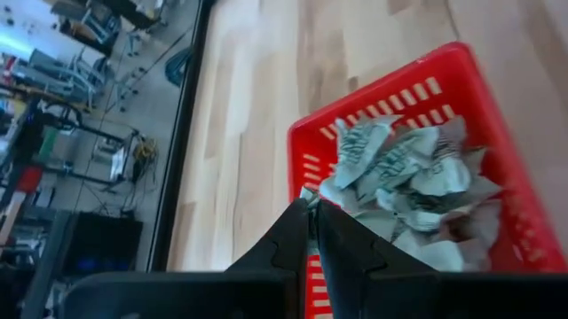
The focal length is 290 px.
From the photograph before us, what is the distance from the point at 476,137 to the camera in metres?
0.158

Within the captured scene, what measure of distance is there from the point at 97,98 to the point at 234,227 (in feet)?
16.013

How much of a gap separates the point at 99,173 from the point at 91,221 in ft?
4.677

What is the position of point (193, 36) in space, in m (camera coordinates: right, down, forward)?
(-0.168, -0.226, 0.513)

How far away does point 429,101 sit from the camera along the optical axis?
164 mm

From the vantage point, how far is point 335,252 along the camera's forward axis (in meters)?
0.077

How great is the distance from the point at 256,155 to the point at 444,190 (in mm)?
204

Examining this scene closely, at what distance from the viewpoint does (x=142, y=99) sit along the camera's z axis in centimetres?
370.0

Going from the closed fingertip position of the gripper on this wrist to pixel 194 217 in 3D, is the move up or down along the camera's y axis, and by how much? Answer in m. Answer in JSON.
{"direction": "down", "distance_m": 0.047}

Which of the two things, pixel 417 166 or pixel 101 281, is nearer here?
pixel 101 281

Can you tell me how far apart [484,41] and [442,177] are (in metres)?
0.112

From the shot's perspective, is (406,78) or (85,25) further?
(85,25)

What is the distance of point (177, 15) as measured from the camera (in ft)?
12.304

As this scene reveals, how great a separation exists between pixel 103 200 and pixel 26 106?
1.182 m

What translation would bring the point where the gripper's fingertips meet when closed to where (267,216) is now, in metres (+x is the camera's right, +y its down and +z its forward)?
(-0.027, 0.030, 0.155)

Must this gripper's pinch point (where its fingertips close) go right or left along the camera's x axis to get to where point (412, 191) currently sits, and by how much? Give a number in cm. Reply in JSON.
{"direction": "right", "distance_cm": 5.3}

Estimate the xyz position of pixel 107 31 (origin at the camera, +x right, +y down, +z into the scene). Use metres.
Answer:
(-2.658, -1.957, 4.237)

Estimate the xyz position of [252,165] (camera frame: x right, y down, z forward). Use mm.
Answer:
(-36, 3, 303)

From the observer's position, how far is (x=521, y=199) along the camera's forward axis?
0.103 m

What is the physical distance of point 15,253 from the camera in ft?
9.499

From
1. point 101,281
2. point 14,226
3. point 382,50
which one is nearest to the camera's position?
point 101,281

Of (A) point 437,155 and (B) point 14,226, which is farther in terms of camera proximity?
(B) point 14,226

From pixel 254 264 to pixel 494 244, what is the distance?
0.142 meters

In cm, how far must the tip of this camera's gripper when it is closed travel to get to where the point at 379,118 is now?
8.2

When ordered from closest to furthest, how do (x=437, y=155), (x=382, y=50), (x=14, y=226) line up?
(x=437, y=155)
(x=382, y=50)
(x=14, y=226)

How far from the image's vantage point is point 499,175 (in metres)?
0.136

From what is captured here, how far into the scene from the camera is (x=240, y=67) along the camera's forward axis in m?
0.392
